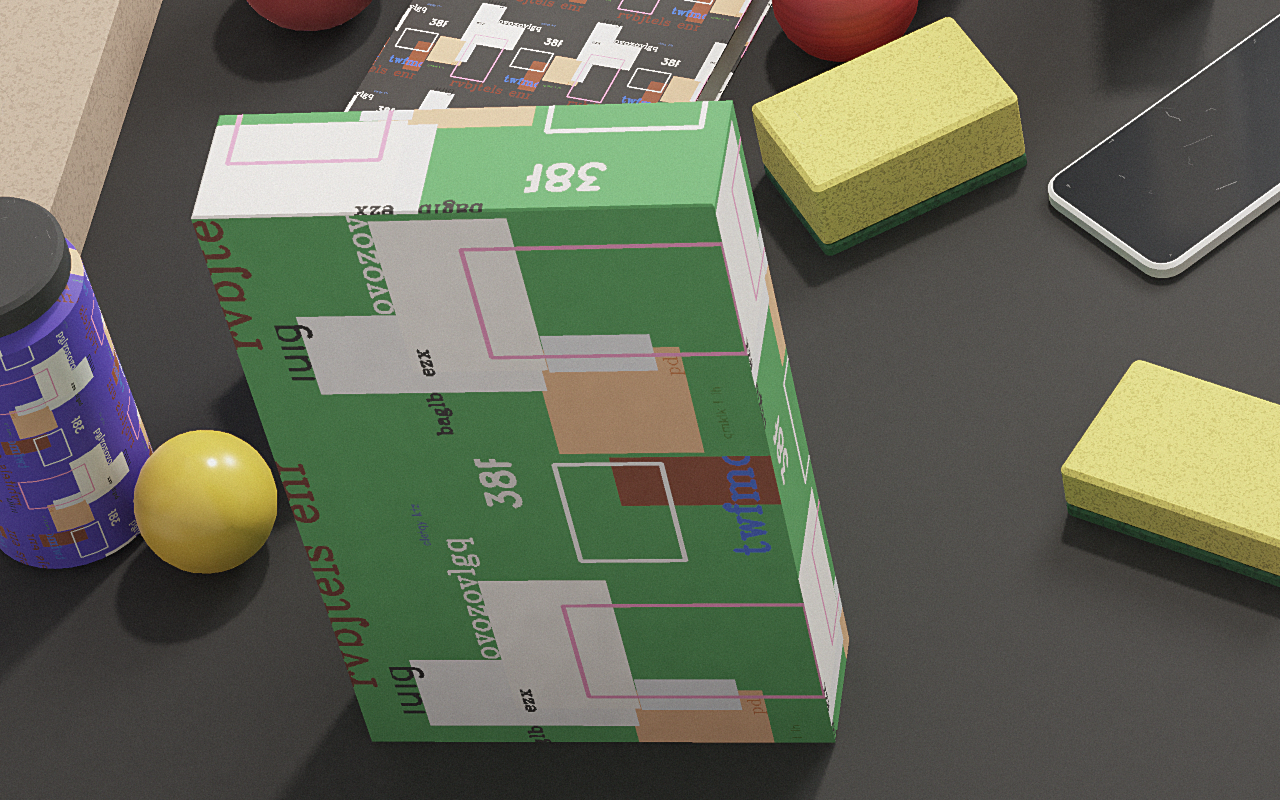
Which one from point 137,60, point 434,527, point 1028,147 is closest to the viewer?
point 434,527

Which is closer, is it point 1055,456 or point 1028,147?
point 1055,456

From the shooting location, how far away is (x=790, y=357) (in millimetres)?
1841

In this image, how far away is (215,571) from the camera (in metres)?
1.80

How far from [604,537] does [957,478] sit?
0.671 feet

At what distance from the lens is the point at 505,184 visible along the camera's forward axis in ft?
4.98

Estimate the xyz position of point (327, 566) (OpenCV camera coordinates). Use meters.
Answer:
(-0.114, 0.061, 1.665)

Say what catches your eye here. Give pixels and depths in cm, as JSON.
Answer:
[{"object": "sponge", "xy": [890, 135], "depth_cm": 185.9}]

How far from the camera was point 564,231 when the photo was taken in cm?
151.3

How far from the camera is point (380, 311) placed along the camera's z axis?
155.6cm

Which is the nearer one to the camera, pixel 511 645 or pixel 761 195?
pixel 511 645

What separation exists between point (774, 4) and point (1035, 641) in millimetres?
347

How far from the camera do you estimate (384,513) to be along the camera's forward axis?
1.64 meters

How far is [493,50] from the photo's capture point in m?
1.97

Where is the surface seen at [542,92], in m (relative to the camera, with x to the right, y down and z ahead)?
(-0.042, -0.131, 1.944)

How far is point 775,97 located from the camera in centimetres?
188.5

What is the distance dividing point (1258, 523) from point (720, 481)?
23.0cm

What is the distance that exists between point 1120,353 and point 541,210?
38.0 centimetres
